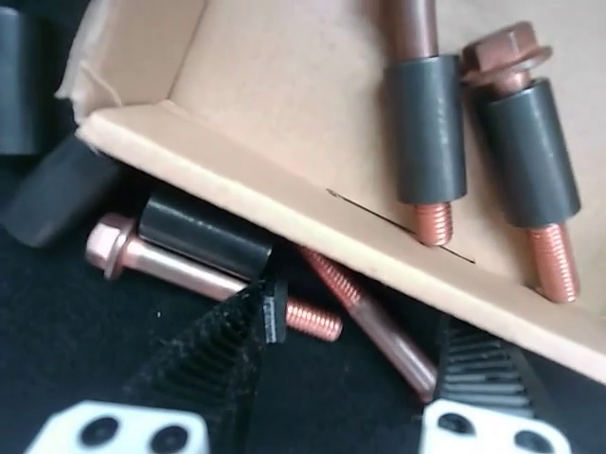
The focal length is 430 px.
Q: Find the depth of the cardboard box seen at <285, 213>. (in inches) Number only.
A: 4
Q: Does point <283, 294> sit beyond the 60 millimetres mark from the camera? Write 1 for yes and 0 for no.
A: 1
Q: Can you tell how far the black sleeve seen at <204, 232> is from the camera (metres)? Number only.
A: 0.12
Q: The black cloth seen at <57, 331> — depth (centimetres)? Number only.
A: 14
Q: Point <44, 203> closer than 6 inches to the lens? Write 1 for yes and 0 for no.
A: 1
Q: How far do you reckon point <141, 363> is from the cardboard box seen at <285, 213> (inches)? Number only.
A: 3
